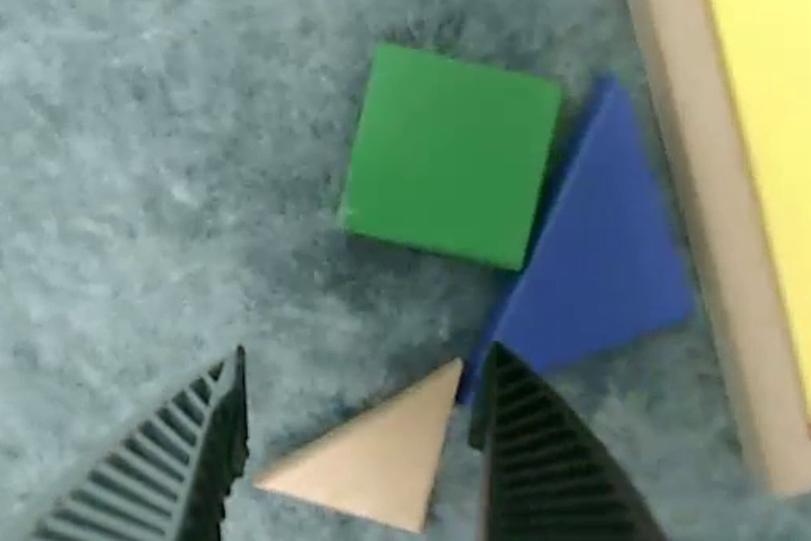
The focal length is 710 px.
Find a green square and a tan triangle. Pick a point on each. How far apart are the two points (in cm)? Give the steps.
Green square: at (449, 154), depth ≈ 13.1 cm
Tan triangle: at (365, 456), depth ≈ 13.9 cm
Offset across the image ≈ 5.9 cm
Depth offset = 13.9 - 13.1 = 0.8 cm
Straight-line distance = √(offset across the image² + depth offset²) = √(5.9² + 0.8²) = 6.0 cm
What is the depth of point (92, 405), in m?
0.15
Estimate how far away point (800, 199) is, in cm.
13.2
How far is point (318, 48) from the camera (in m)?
0.14
